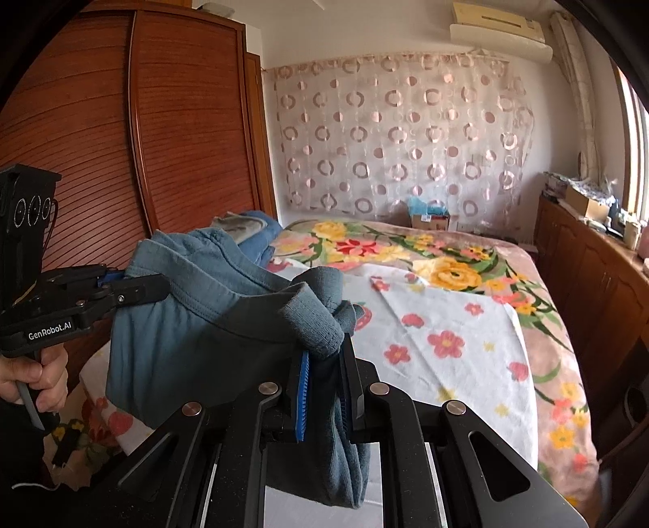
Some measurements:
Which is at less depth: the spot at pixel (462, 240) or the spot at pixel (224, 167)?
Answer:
The spot at pixel (224, 167).
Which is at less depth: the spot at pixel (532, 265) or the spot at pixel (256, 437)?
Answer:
The spot at pixel (256, 437).
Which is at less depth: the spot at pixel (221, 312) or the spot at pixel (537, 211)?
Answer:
The spot at pixel (221, 312).
